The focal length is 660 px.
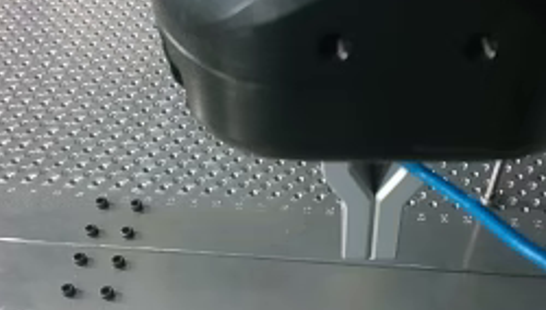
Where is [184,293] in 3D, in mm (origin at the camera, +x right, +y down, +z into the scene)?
(-69, 109, 518)

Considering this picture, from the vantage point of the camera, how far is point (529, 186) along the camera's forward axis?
0.586m

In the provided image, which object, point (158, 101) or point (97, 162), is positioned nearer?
point (97, 162)

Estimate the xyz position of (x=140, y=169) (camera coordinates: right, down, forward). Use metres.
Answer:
(-0.120, 0.013, 0.616)

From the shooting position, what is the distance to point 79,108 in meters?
0.680

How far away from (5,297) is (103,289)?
0.074 meters

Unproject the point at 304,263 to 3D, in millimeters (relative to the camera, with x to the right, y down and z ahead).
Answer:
(26, 88, 535)

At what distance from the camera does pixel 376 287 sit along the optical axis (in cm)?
51.6

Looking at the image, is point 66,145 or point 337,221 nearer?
point 337,221

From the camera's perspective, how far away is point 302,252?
0.543 meters

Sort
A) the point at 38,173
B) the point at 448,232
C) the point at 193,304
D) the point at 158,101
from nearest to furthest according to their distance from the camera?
the point at 193,304 < the point at 448,232 < the point at 38,173 < the point at 158,101

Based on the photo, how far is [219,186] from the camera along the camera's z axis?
1.964ft

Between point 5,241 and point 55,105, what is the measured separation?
0.170 meters

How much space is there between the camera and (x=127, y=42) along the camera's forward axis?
29.76 inches

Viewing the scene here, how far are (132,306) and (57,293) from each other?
0.197 feet

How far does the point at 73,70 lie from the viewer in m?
0.722

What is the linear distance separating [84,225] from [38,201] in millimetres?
53

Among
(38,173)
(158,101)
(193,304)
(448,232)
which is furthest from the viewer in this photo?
(158,101)

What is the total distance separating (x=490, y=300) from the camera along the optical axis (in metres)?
0.503

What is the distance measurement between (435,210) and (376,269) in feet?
0.277

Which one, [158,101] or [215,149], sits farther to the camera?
[158,101]

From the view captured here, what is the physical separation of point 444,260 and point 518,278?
60 millimetres

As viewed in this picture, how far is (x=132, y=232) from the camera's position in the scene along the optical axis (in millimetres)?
561
